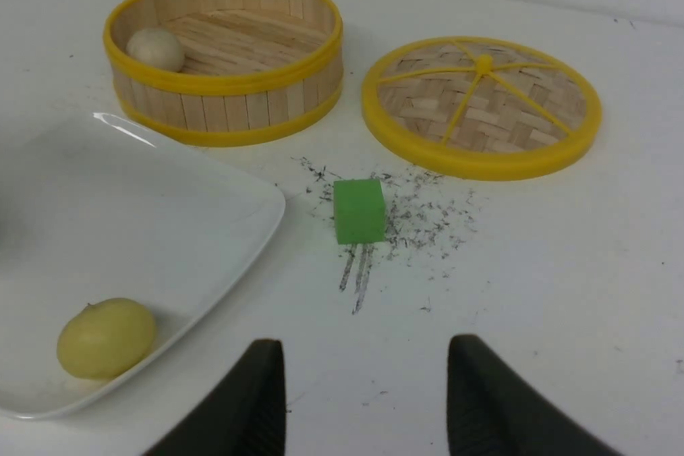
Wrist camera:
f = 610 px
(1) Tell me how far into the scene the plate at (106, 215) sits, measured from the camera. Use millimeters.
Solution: 466 mm
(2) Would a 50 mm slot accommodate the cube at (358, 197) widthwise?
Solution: yep
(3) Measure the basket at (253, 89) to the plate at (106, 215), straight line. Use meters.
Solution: 0.15 m
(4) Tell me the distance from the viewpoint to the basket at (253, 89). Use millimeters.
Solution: 507 mm
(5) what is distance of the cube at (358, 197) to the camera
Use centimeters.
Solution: 44 cm
